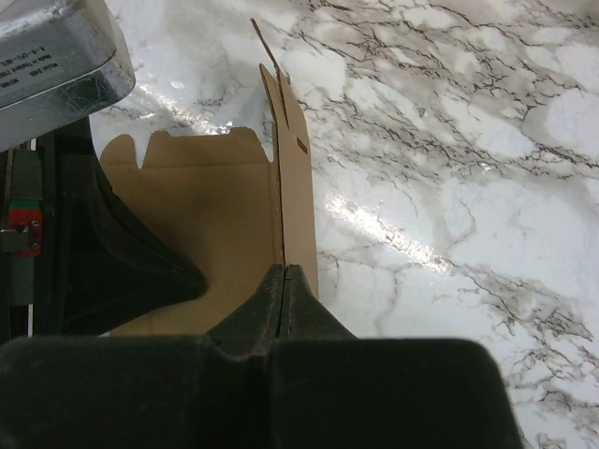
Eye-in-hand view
Prompt: Give the 3D distance separating point <479, 83> and point <205, 145>.
Response: 189 millimetres

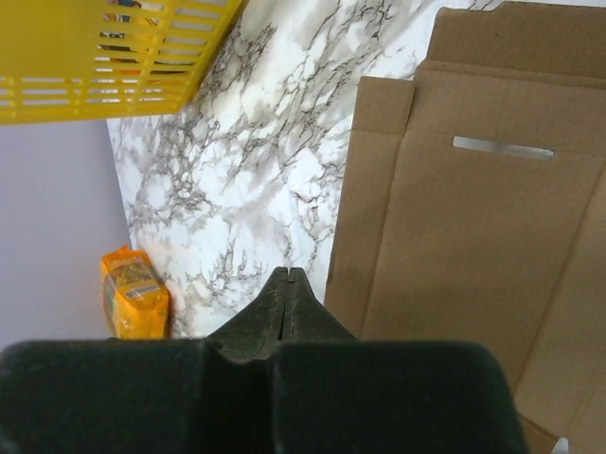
Prompt: Give the 3D distance separating point <80, 175> and point <329, 122>.
Response: 640 millimetres

